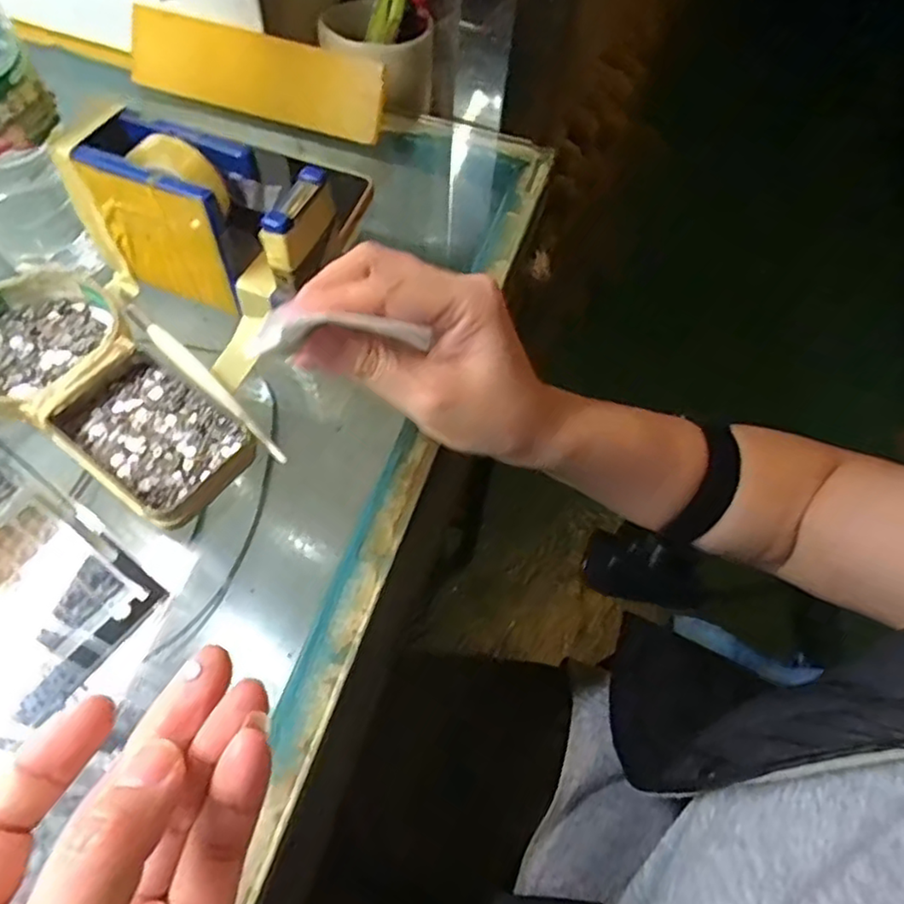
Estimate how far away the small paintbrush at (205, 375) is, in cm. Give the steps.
Edges: (124, 308), (287, 460)
Actual span parallel to the image plane ≈ 11.5 cm
Span in the image = sqrt((287 - 124)^2 + (460 - 308)^2) = 223 px
Focal length ≈ 640 px
Distance = focal length * actual span / span in the image = 640 * 11.5 / 223 = 33.0 cm
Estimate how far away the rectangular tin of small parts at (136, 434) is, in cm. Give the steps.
Edges: (77, 381), (213, 500)
Actual span parallel to the image plane ≈ 8.8 cm
Span in the image = sqrt((213 - 77)^2 + (500 - 381)^2) = 181 px
Distance = focal length * actual span / span in the image = 640 * 8.8 / 181 = 31.1 cm
